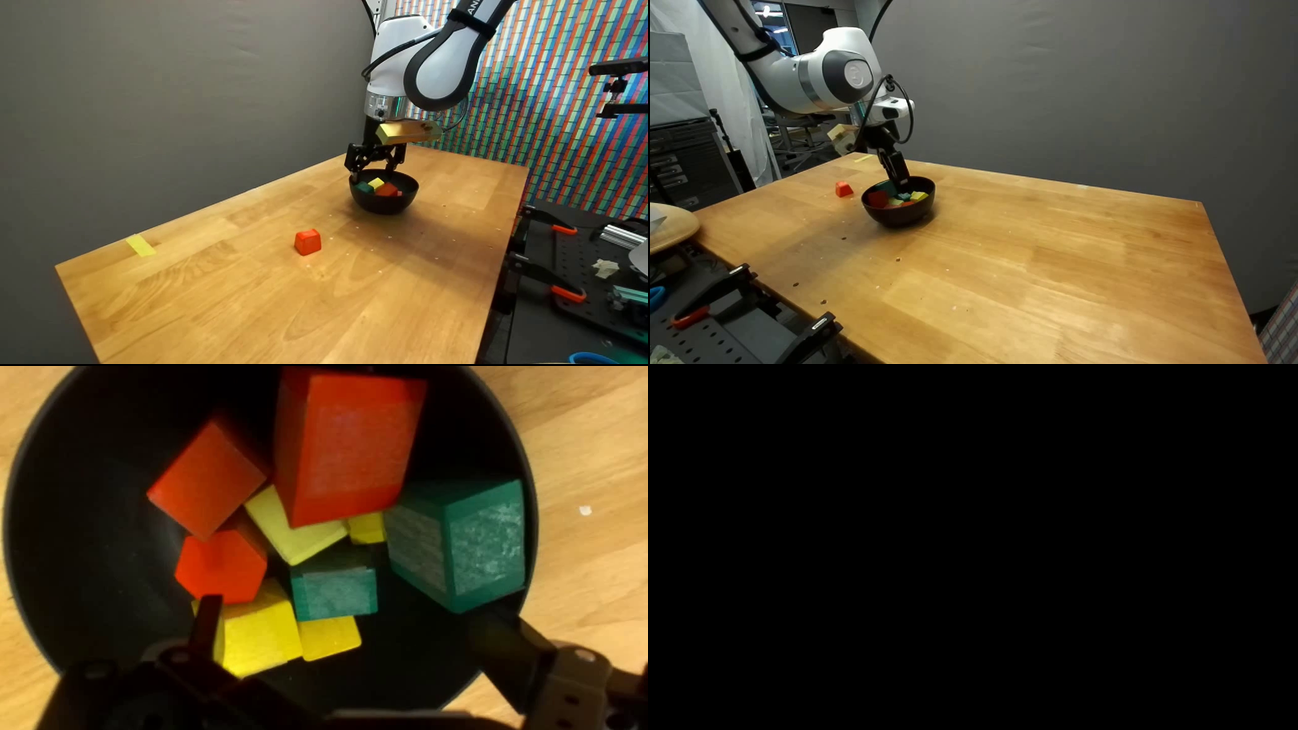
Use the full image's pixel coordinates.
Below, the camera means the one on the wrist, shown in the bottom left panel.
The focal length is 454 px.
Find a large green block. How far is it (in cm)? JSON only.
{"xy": [459, 541], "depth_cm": 13.8}
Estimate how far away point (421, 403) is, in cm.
13.6
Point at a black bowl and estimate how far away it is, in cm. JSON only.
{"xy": [94, 553], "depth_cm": 18.1}
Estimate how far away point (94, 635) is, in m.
0.184
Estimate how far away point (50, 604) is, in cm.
16.4
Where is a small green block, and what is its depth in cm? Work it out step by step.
Location: (339, 592)
Edges: (291, 584), (376, 574)
Size in pixels = sqrt((376 - 291)^2 + (584 - 574)^2) = 86 px
Physical size ≈ 3.5 cm
Distance = focal length * physical size / size in pixels = 454 * 3.5 / 86 = 18.5 cm
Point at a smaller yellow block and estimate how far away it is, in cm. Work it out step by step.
Location: (331, 638)
Edges: (301, 642), (359, 632)
Size in pixels = sqrt((359 - 301)^2 + (642 - 632)^2) = 59 px
Physical size ≈ 2.6 cm
Distance = focal length * physical size / size in pixels = 454 * 2.6 / 59 = 20.0 cm
